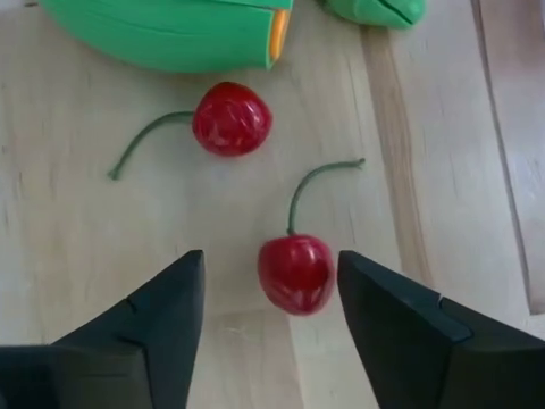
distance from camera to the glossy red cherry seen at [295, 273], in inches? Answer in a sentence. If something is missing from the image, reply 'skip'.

The depth is 4.6 in.

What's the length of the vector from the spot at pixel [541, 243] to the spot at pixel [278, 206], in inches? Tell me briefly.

approx 3.9 in

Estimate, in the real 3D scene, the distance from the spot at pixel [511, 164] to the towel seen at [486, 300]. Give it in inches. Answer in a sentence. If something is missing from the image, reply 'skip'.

skip

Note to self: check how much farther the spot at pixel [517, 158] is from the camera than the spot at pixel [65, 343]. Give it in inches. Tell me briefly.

3.4 in.

